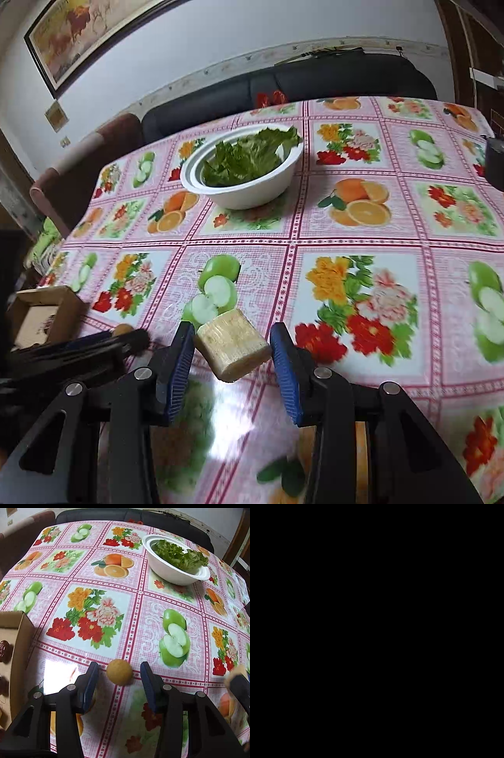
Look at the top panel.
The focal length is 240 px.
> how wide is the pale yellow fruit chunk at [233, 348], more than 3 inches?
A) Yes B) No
B
